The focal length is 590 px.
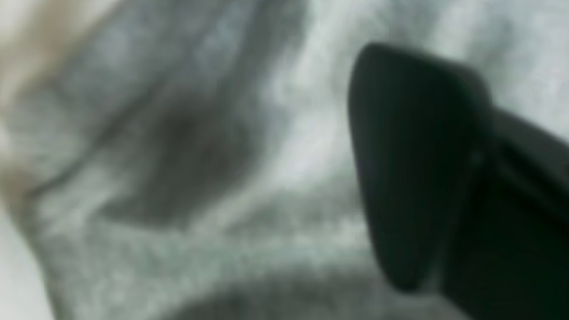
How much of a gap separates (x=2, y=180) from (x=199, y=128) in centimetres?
5.5

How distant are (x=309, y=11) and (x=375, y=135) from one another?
5.7 centimetres

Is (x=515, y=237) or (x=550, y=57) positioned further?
(x=550, y=57)

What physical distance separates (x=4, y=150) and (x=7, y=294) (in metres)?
0.041

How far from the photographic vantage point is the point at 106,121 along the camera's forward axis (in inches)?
5.58

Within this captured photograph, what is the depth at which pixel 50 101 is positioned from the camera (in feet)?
0.460

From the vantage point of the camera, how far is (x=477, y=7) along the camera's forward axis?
152 mm

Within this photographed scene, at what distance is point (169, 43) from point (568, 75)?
0.098 metres

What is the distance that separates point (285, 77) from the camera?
0.141 metres

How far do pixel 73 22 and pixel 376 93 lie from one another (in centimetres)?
9.1

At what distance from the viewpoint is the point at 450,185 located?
0.079m

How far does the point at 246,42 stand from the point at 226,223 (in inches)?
1.74

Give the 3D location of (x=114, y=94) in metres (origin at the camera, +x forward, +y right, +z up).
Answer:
(0.142, -0.042, 0.016)

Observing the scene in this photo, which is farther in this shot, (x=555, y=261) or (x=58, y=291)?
(x=58, y=291)

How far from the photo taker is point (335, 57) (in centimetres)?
14.6

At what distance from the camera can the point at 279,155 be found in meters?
0.145

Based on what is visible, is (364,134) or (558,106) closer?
(364,134)

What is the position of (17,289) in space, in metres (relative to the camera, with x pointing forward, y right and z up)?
(0.154, -0.073, -0.036)

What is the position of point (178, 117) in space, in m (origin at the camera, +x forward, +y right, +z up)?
(0.143, -0.026, 0.010)

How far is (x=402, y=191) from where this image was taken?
0.286 feet

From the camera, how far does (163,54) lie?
0.466 ft
